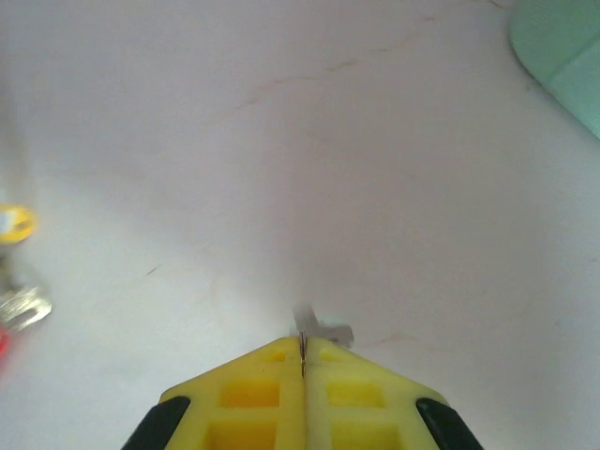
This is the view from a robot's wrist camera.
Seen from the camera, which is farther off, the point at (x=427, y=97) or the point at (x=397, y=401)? point at (x=427, y=97)
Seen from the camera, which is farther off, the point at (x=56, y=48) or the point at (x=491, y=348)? point at (x=56, y=48)
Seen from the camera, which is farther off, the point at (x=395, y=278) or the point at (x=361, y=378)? point at (x=395, y=278)
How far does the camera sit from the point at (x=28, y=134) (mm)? 240
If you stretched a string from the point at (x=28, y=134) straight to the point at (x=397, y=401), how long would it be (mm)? 278
